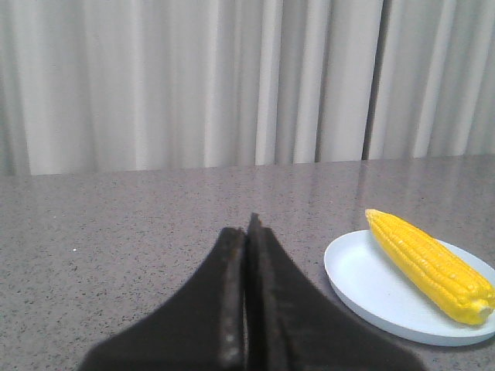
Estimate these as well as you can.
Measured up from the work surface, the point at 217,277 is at 19.7 centimeters.
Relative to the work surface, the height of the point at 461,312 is 2.3 centimeters.
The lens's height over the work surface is 24.9 centimeters.
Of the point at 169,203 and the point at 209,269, the point at 169,203 is lower.
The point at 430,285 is 3.0 centimeters above the work surface.
